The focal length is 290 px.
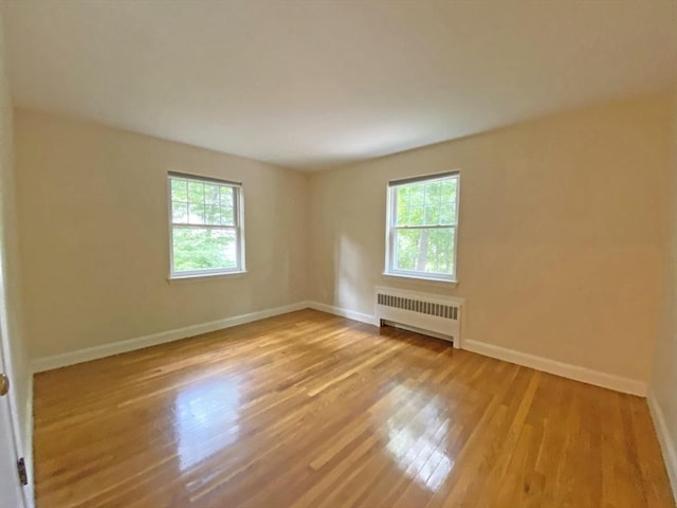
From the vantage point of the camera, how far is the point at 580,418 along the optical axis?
211cm

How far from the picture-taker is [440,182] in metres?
3.61

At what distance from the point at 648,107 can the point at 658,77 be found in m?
0.36

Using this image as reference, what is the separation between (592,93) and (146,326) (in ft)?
15.8

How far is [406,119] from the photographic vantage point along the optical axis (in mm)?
2795

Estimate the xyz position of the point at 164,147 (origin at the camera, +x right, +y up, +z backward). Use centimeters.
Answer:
(-205, 125, -347)

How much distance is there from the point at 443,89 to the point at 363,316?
124 inches

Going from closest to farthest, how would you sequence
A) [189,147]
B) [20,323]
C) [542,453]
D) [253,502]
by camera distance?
[253,502]
[542,453]
[20,323]
[189,147]

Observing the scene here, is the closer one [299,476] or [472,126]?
[299,476]

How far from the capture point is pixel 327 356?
3152 mm

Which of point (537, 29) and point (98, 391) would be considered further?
point (98, 391)

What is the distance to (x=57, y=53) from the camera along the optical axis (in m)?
1.83

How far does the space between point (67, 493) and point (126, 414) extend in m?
0.68

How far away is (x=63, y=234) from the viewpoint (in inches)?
113

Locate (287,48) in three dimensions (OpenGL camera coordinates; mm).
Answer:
(-310, 1244, -1783)

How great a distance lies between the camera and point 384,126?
9.76 feet

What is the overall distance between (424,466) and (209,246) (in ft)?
11.5

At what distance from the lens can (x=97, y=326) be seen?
3.08 m

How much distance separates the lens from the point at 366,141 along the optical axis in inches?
135

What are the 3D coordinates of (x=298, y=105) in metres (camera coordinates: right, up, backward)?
(-0.34, 1.27, -2.53)

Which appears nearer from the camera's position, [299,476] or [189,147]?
[299,476]

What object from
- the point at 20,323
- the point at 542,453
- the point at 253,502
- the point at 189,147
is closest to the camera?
the point at 253,502

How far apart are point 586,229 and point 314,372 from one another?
2765mm
